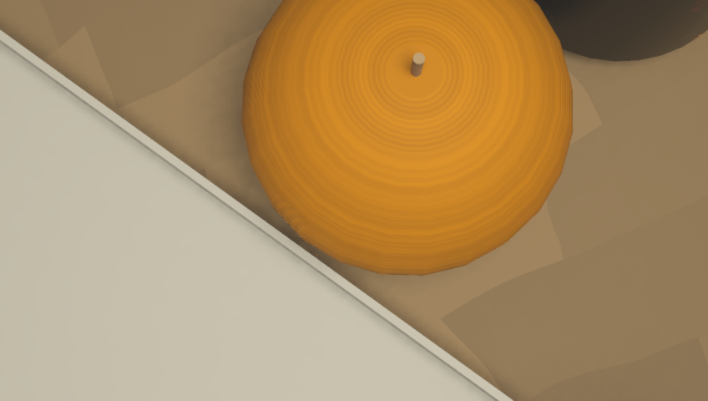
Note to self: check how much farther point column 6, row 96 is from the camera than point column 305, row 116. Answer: Estimated 7.0 cm.
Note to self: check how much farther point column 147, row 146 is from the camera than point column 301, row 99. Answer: Estimated 5.5 cm.
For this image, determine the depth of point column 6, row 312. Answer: 29.8 cm or so.
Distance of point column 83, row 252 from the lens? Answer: Roughly 30.0 cm.
